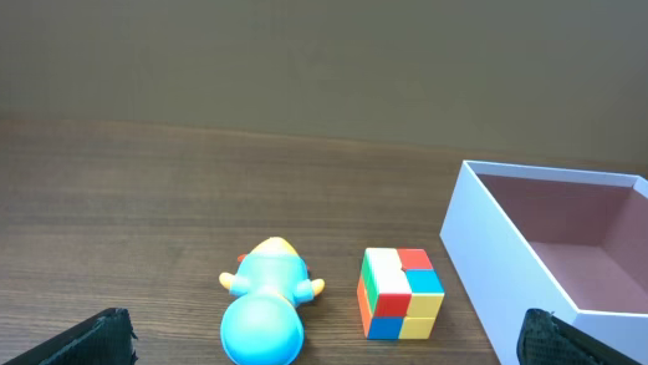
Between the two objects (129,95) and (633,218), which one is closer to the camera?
(633,218)

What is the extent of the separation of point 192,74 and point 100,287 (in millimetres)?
349

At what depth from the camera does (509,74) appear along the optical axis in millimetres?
593

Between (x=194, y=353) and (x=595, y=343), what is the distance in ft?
0.857

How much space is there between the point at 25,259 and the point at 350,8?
459 mm

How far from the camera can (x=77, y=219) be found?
0.390 m

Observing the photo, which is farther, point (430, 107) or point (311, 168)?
point (430, 107)

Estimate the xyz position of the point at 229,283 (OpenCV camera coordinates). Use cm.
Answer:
(-7.0, 7.5, 29.9)

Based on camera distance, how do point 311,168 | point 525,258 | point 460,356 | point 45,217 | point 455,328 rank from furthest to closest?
point 311,168
point 45,217
point 455,328
point 460,356
point 525,258

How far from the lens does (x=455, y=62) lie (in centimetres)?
58.1

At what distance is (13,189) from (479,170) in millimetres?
477

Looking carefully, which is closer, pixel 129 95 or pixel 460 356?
pixel 460 356

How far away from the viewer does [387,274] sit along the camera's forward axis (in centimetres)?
29.3

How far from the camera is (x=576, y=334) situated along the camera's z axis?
0.249ft

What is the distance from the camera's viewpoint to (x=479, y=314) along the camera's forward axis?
1.081ft

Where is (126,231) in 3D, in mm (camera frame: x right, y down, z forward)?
(-187, 46, 383)

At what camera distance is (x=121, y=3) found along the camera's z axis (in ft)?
1.725

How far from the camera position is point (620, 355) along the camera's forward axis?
0.068 meters

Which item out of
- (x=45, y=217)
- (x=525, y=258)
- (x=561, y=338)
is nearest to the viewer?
(x=561, y=338)

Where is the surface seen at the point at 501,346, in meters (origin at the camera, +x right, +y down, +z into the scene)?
(0.131, 0.120, 0.292)

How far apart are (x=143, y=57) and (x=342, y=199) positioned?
34.4 cm

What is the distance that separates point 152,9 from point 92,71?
0.128m

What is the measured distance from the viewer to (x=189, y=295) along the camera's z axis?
32.1 centimetres
